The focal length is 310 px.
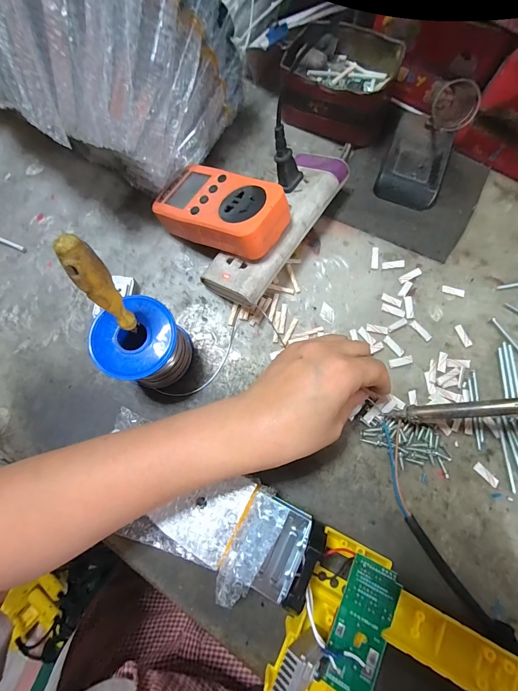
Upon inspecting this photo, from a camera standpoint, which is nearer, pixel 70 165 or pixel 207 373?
pixel 207 373

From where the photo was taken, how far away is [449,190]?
1.104 ft

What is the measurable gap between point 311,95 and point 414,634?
47.0 cm

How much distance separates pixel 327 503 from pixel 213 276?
219 millimetres

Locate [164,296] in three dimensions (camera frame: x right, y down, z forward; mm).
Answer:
(-94, -49, 311)

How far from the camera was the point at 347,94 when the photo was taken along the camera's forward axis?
308 mm

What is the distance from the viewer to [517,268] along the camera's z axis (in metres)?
0.311

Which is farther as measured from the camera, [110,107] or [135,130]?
[135,130]

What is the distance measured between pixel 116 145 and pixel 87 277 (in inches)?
5.55

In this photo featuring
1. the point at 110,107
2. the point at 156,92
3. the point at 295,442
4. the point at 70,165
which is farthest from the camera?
the point at 70,165

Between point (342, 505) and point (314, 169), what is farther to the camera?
point (314, 169)

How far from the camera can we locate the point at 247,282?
26.9cm

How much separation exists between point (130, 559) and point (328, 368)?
22.1cm

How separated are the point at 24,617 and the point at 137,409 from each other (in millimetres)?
1008

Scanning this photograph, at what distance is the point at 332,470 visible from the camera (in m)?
0.266

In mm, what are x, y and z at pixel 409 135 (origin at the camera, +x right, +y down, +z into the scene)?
(163, -228, 338)

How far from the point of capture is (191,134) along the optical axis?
31.0cm

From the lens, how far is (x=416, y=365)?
0.288 m

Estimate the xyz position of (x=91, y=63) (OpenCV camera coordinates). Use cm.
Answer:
(-11.9, -20.0, 22.1)

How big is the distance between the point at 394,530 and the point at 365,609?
2.48 inches

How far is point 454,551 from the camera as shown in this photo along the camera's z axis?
0.815 feet

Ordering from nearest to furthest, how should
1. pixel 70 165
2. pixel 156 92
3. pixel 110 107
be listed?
1. pixel 110 107
2. pixel 156 92
3. pixel 70 165

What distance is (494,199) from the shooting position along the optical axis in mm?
335
